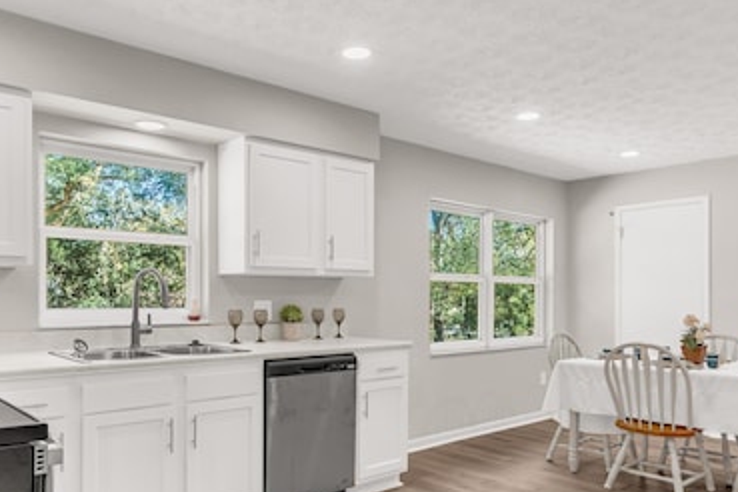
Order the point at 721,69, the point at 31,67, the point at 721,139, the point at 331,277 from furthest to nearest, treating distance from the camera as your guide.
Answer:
1. the point at 721,139
2. the point at 331,277
3. the point at 721,69
4. the point at 31,67

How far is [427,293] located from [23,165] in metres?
3.24

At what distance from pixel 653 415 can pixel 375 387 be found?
169 cm

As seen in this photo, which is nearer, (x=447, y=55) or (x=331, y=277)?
(x=447, y=55)

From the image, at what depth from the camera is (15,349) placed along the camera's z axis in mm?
3000

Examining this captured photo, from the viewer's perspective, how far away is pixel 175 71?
11.4 ft

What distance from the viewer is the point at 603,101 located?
420cm

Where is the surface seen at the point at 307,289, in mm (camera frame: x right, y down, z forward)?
(-425, 299, 4329)

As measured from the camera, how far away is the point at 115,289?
3.53 m

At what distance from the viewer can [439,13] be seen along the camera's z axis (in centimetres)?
298

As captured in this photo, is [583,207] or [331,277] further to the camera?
[583,207]

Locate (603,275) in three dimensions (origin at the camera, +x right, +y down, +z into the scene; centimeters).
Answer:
(235, 31, 651)

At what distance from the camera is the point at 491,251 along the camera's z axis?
6076 millimetres

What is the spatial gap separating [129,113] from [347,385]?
6.15 feet

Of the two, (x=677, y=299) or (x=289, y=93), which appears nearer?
(x=289, y=93)

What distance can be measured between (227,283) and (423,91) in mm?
1684

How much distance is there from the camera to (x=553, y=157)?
18.9 ft

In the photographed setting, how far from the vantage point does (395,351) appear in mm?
4011

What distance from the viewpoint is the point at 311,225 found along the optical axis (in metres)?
4.03

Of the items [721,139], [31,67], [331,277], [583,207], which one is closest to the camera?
[31,67]

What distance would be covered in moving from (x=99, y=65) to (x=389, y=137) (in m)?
2.44

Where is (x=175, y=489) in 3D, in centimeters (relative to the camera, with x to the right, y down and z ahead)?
(-91, 114, 288)

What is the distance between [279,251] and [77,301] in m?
1.16
